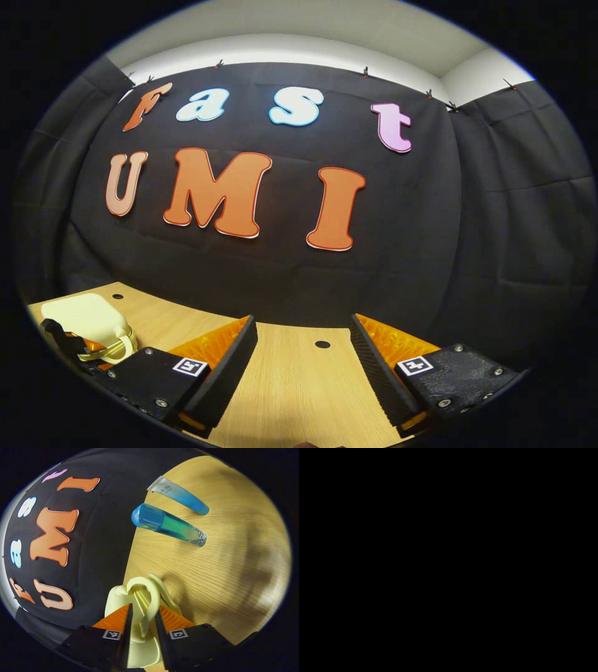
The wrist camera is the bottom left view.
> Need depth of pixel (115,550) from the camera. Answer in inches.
Approximately 25.5 inches
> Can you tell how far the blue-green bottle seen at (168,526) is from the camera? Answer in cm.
Approximately 12.8 centimetres
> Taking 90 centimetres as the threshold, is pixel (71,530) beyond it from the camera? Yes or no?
No
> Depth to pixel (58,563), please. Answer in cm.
Approximately 45.0 centimetres
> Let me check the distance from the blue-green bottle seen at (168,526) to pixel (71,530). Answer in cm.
Approximately 63.0 centimetres
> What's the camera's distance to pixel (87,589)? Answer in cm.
Approximately 58.6 centimetres
